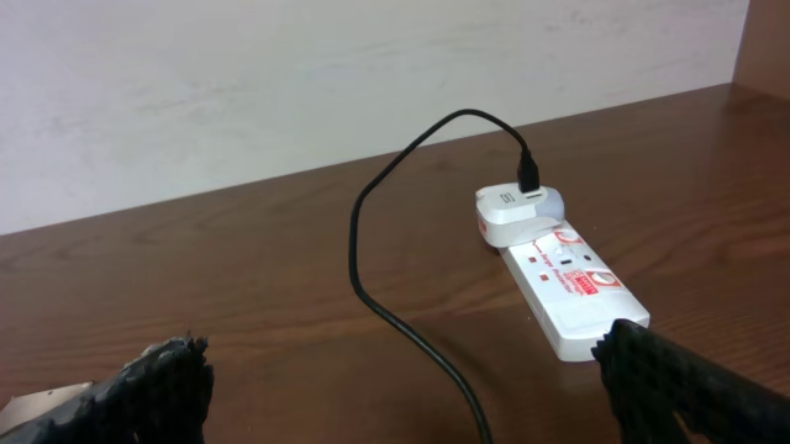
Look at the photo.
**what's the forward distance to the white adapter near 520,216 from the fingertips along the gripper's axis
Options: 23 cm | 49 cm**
23 cm

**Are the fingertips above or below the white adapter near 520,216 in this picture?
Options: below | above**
below

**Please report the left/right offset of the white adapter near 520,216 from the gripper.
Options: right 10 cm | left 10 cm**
right 10 cm

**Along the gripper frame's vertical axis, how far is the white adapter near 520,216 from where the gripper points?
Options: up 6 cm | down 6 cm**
down 6 cm

